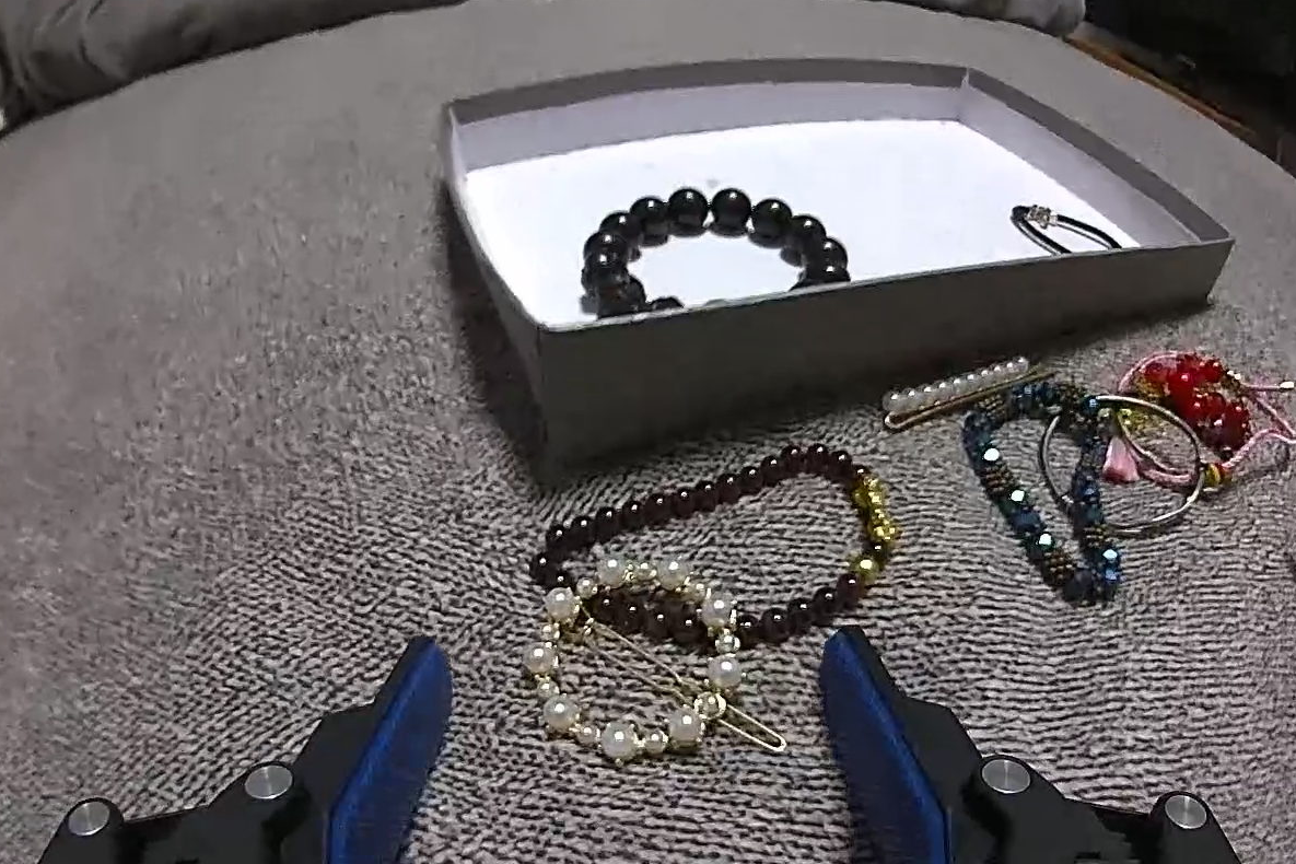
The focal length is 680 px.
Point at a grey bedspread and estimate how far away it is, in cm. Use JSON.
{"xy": [165, 431], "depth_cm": 15.6}
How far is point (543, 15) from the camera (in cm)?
51.5
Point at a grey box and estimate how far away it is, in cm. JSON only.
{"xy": [627, 382], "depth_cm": 13.8}
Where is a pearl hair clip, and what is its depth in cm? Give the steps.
Position in the image: (567, 623)
Opposite edges: (524, 666), (738, 651)
Span in pixels = sqrt((738 - 524)^2 + (666 - 651)^2) = 215 px
Physical span: about 3.8 cm
Depth = focal length * physical span / span in pixels = 680 * 3.8 / 215 = 12.0 cm
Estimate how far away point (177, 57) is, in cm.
52.7
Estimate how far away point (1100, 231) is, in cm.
23.3
